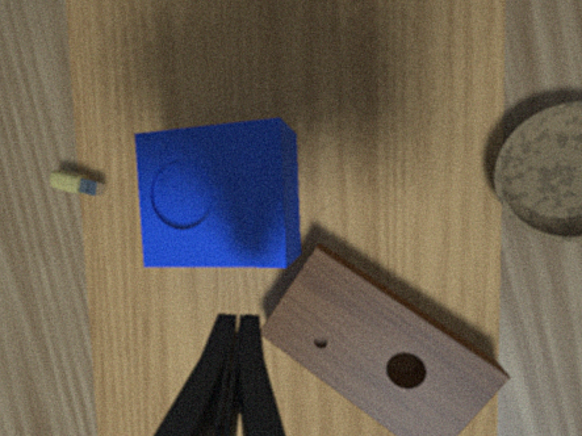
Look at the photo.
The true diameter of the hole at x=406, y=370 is 18 millimetres.
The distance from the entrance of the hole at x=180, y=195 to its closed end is 3 millimetres.
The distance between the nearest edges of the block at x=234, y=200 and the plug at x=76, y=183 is 48 millimetres.
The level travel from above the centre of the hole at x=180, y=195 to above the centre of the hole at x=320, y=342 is 94 millimetres.
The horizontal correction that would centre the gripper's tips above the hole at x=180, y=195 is 63 millimetres.
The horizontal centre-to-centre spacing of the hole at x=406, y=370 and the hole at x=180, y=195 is 129 millimetres.
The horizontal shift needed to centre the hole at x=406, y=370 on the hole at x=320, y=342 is 40 millimetres.
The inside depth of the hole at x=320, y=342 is 3 millimetres.
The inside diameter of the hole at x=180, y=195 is 31 millimetres.
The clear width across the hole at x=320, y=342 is 6 millimetres.
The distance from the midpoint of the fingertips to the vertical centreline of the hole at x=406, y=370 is 67 millimetres.
